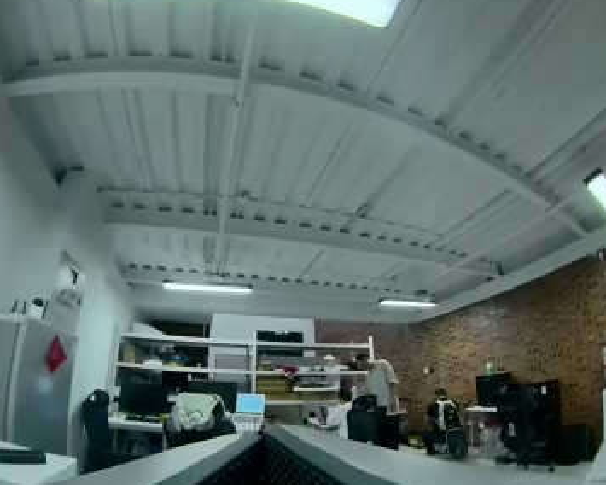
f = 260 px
Please tell me the depth of the spot at pixel (408, 257) as seen from the camera. In feet, please. 10.2 feet
By how much does the camera's distance to the spot at pixel (427, 279) exceed its distance to the spot at pixel (104, 453) in feet? 9.5 feet
distance from the spot at pixel (214, 209) to the spot at pixel (427, 279) in feet? 11.3 feet
Nearer to camera: the spot at pixel (214, 209), or the spot at pixel (115, 72)? the spot at pixel (115, 72)
Tell me the distance between the camera and the spot at pixel (463, 226). In feet, please. 9.3 feet
Estimate, in the real 3D scene, the distance from the spot at pixel (408, 257) to the spot at pixel (463, 226). In feet, please. 2.3 feet
the depth at the spot at pixel (282, 309) in feet? 13.9 feet
